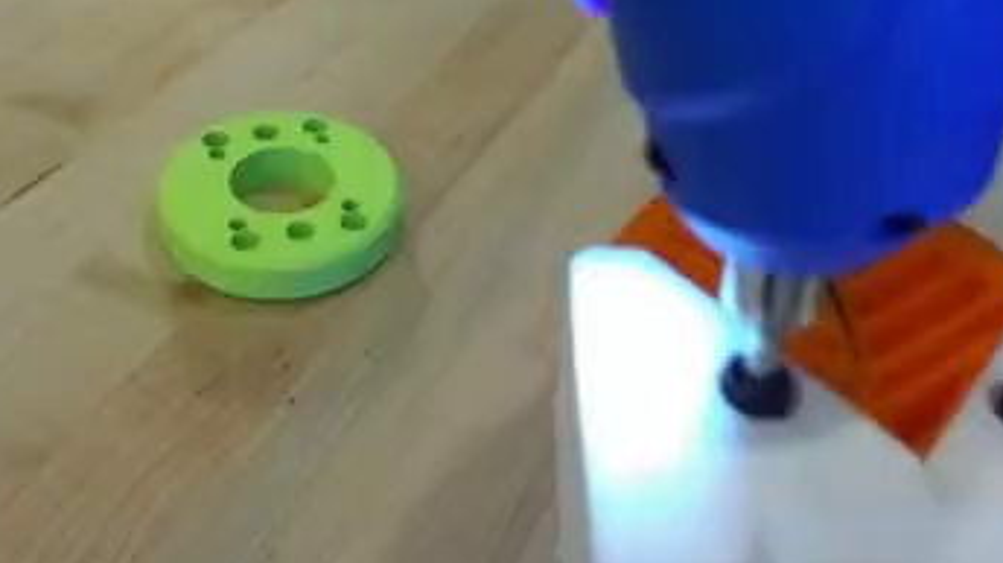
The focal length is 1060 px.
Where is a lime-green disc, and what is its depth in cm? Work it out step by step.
Location: (278, 185)
Endpoints: (158, 205), (400, 205)
Size in pixels = 400 - 158 = 242 px
Real size ~ 8.5 cm
Depth = focal length * real size / size in pixels = 1060 * 8.5 / 242 = 37.2 cm
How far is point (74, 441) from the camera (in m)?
0.319
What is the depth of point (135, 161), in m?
0.421
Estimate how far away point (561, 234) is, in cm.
41.8
